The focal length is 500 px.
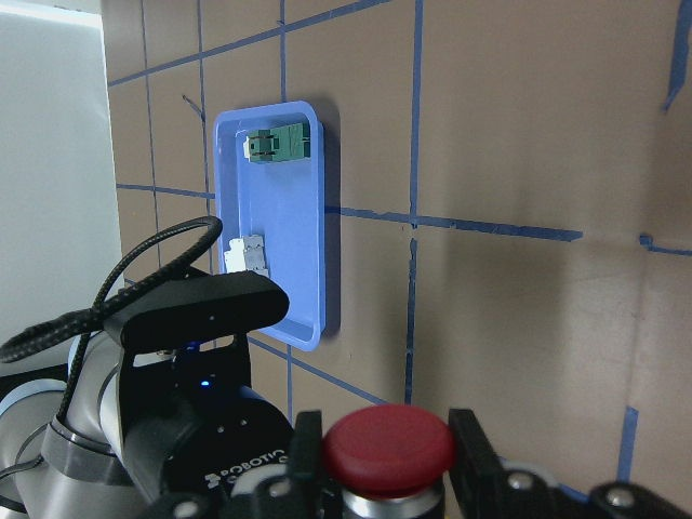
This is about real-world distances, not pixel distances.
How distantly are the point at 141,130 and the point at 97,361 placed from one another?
89.9cm

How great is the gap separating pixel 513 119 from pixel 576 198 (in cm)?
9.4

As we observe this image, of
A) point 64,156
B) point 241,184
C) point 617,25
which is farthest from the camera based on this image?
point 64,156

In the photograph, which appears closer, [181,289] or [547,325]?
[181,289]

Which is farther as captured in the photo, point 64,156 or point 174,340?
point 64,156

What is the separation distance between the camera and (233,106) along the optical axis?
0.799m

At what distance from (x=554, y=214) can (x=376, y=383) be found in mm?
315

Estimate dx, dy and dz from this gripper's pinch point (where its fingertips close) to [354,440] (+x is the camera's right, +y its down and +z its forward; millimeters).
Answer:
(-10, -10, -25)

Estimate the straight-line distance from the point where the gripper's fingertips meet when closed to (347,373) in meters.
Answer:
0.525

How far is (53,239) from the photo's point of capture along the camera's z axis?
4.788 feet

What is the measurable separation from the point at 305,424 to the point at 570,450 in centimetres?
39.9

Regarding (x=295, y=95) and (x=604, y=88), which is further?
(x=295, y=95)

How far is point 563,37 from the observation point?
0.414 meters

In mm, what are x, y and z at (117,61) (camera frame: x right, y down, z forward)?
(-532, -441, 1126)

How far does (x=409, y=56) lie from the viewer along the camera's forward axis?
0.533m

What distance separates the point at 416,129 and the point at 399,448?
1.479 ft

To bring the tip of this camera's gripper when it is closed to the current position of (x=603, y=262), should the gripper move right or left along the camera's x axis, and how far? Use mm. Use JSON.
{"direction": "right", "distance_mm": 198}

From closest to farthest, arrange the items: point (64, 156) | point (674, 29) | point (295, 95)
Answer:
point (674, 29)
point (295, 95)
point (64, 156)

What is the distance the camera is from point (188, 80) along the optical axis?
0.894 meters

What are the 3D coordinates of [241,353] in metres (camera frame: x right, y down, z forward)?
(-0.059, 0.052, 0.266)

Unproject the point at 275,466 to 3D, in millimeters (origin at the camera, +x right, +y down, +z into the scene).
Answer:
(-26, 72, 171)

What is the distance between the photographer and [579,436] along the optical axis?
45.0cm

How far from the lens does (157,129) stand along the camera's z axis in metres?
1.018

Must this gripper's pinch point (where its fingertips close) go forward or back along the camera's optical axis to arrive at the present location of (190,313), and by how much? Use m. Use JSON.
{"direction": "forward", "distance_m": 0.069}

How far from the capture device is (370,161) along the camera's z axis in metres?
0.593

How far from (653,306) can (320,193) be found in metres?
0.392

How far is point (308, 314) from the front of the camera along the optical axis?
721mm
